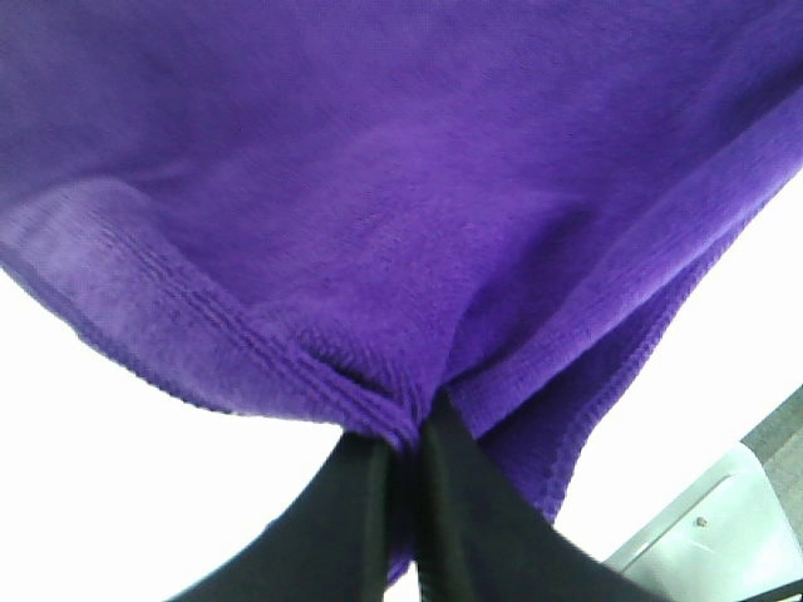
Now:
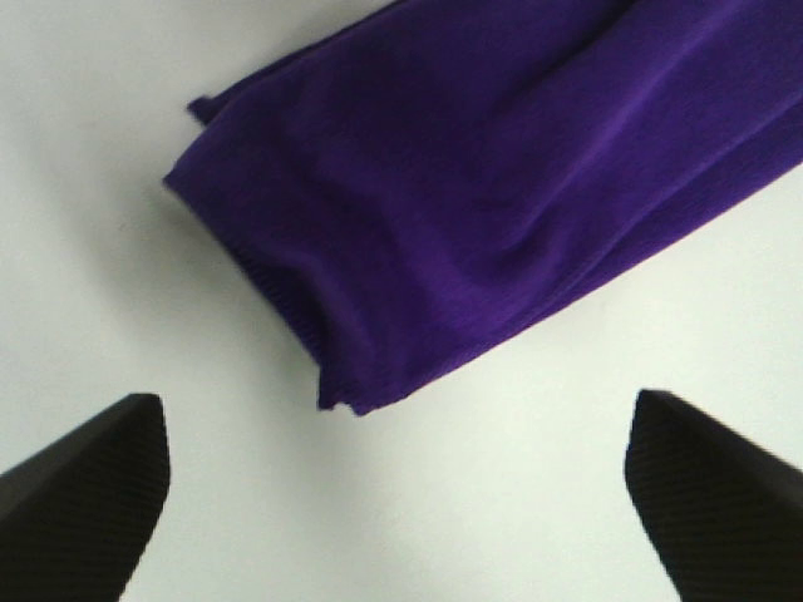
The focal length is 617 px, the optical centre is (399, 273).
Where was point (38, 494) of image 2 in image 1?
on the gripper
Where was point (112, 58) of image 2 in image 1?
out of view
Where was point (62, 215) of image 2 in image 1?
out of view
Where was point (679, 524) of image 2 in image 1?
on the gripper
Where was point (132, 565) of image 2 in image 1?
on the gripper
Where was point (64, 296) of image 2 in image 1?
out of view
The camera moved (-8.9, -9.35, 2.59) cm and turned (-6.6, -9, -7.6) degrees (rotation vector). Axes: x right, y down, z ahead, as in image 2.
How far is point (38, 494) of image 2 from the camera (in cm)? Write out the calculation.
Match in image 1: it moves with the camera, so can't triangulate
Depth by eye ≈ 8.1 cm
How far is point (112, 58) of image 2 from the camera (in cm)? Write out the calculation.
Match in image 1: out of view, so can't triangulate
Depth by eye ≈ 18.0 cm
